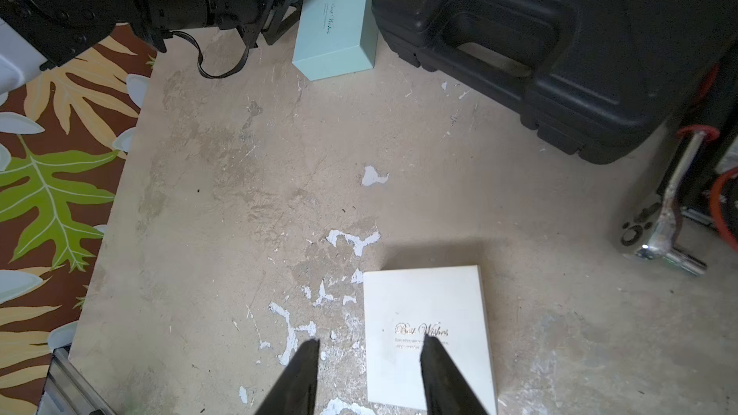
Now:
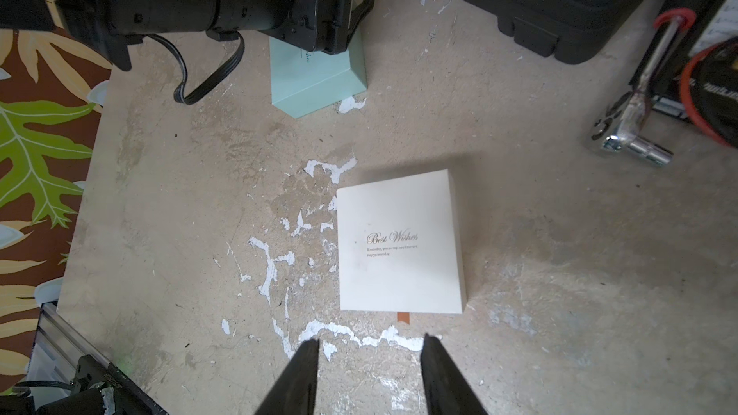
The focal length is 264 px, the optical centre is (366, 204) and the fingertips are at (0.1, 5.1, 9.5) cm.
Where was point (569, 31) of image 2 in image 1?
[596, 144]
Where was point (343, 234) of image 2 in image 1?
[370, 320]
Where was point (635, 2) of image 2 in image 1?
[660, 122]
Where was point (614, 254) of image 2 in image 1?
[652, 361]
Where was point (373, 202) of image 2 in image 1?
[401, 291]
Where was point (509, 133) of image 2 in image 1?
[535, 223]
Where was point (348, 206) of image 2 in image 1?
[375, 291]
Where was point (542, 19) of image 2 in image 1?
[569, 129]
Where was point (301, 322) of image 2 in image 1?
[322, 399]
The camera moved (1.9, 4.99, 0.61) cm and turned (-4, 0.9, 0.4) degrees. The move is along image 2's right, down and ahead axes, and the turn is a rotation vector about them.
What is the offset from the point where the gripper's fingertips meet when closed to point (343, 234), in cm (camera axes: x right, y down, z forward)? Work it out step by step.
Match in image 1: (370, 320)
Lens distortion: small, but non-square pixels can throw off triangulation
Depth ≈ 21.4 cm
Right of the camera = (x − centre x) × depth ÷ focal length = (343 − 366) × 21.4 ÷ 264 = -1.9 cm
Down from the camera = (y − centre y) × depth ÷ focal length = (234 − 204) × 21.4 ÷ 264 = 2.4 cm
Offset = (right, down, depth) − fingertips = (-1.9, 2.4, 21.4) − (0.1, 5.1, 9.5) = (-2.0, -2.7, 11.9) cm
Between the fingers? no
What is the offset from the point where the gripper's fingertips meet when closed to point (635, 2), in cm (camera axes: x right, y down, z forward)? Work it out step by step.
Match in image 1: (660, 122)
Lens distortion: small, but non-square pixels can throw off triangulation
Depth ≈ 15.1 cm
Right of the camera ≈ 15.4 cm
Down from the camera ≈ -10.8 cm
Offset = (right, down, depth) − fingertips = (15.4, -10.8, 15.1) − (0.1, 5.1, 9.5) = (15.3, -15.9, 5.6) cm
Between the fingers? no
